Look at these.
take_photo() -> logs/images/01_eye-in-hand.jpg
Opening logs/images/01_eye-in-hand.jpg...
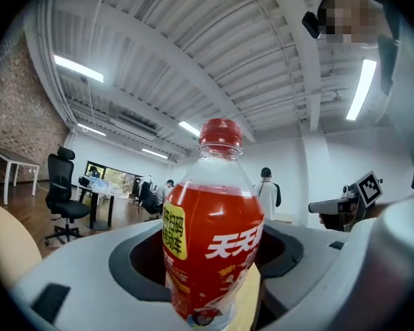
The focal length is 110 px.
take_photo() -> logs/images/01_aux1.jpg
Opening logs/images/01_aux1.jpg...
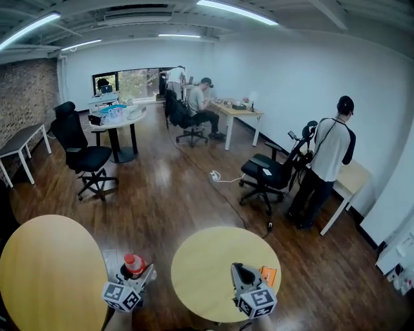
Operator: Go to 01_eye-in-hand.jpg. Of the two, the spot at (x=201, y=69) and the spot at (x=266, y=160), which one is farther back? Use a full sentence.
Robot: Comparing how far the spot at (x=201, y=69) and the spot at (x=266, y=160) are from the camera, the farther is the spot at (x=266, y=160).
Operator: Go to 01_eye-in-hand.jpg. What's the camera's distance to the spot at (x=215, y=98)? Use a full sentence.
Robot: From the lens, the spot at (x=215, y=98) is about 1.74 meters away.
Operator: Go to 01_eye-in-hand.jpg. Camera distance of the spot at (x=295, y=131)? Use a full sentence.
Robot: By my estimate, the spot at (x=295, y=131) is 2.21 meters from the camera.
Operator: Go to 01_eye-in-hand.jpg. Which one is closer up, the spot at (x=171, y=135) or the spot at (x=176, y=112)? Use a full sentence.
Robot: From the camera's viewpoint, the closer of the spot at (x=171, y=135) and the spot at (x=176, y=112) is the spot at (x=176, y=112).
